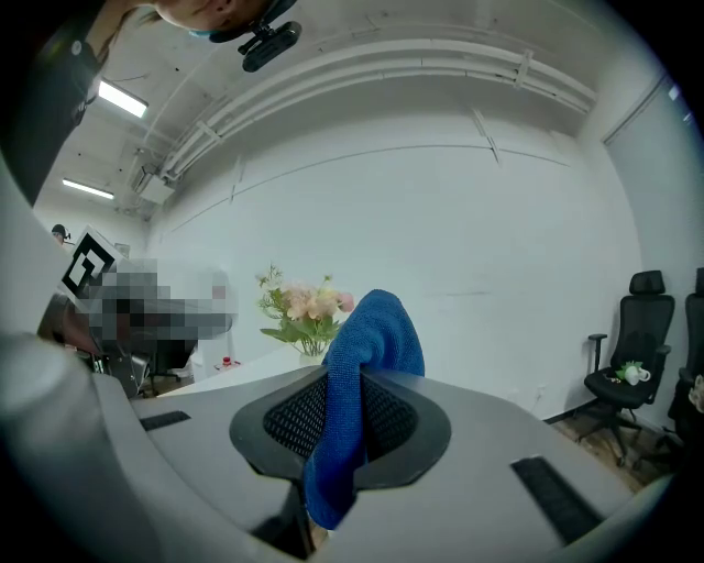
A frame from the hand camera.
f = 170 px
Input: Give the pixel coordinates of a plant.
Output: 303,309
